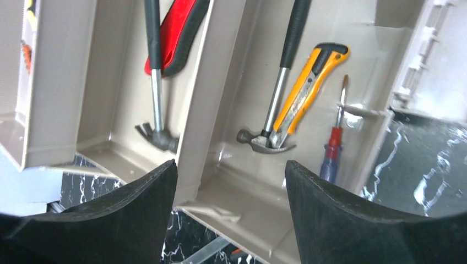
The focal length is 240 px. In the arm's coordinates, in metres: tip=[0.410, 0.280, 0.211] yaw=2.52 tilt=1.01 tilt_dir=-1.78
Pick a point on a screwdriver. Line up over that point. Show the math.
Screwdriver: at (330, 166)
Where the gripper would land: (304, 149)
Error right in the picture ≈ 0.033 m
Error up in the picture ≈ -0.018 m
Picture right, in the arm's axes = (cos(yaw), sin(yaw)) = (cos(2.52), sin(2.52)) = (-0.813, 0.582)
Picture up, in the arm's axes = (-sin(yaw), cos(yaw)) = (-0.582, -0.813)
Move = error right × picture right + error up × picture up = 0.033 × (-0.813, 0.582) + (-0.018) × (-0.582, -0.813) = (-0.016, 0.034) m
Target = tip + move = (0.410, 0.280) + (-0.016, 0.034) = (0.394, 0.314) m
Distance to move = √((-0.016)² + 0.034²) = 0.038 m
Lined up before the move (within 0.02 m)? 0.038 ≥ 0.02, so no
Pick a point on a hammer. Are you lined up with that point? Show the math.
Hammer: at (258, 140)
Where the gripper would land: (304, 149)
Error right in the picture ≈ -0.058 m
Error up in the picture ≈ 0.012 m
Picture right, in the arm's axes = (cos(yaw), sin(yaw)) = (cos(2.52), sin(2.52)) = (-0.813, 0.582)
Picture up, in the arm's axes = (-sin(yaw), cos(yaw)) = (-0.582, -0.813)
Move = error right × picture right + error up × picture up = -0.058 × (-0.813, 0.582) + 0.012 × (-0.582, -0.813) = (0.040, -0.044) m
Target = tip + move = (0.410, 0.280) + (0.040, -0.044) = (0.450, 0.236) m
Distance to move = √(0.040² + (-0.044)²) = 0.059 m
Lined up (within 0.02 m)? 0.059 ≥ 0.02, so no
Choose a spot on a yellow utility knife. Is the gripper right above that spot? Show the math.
Yellow utility knife: at (330, 54)
Where the gripper would land: (304, 149)
Error right in the picture ≈ 0.036 m
Error up in the picture ≈ 0.112 m
Picture right, in the arm's axes = (cos(yaw), sin(yaw)) = (cos(2.52), sin(2.52)) = (-0.813, 0.582)
Picture up, in the arm's axes = (-sin(yaw), cos(yaw)) = (-0.582, -0.813)
Move = error right × picture right + error up × picture up = 0.036 × (-0.813, 0.582) + 0.112 × (-0.582, -0.813) = (-0.094, -0.070) m
Target = tip + move = (0.410, 0.280) + (-0.094, -0.070) = (0.316, 0.210) m
Distance to move = √((-0.094)² + (-0.070)²) = 0.117 m
Lined up (within 0.02 m)? 0.117 ≥ 0.02, so no
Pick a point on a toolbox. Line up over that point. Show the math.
Toolbox: at (397, 33)
Where the gripper would land: (304, 149)
Error right in the picture ≈ 0.104 m
Error up in the picture ≈ 0.130 m
Picture right, in the arm's axes = (cos(yaw), sin(yaw)) = (cos(2.52), sin(2.52)) = (-0.813, 0.582)
Picture up, in the arm's axes = (-sin(yaw), cos(yaw)) = (-0.582, -0.813)
Move = error right × picture right + error up × picture up = 0.104 × (-0.813, 0.582) + 0.130 × (-0.582, -0.813) = (-0.160, -0.045) m
Target = tip + move = (0.410, 0.280) + (-0.160, -0.045) = (0.250, 0.235) m
Distance to move = √((-0.160)² + (-0.045)²) = 0.166 m
Lined up before the move (within 0.02 m)? 0.166 ≥ 0.02, so no
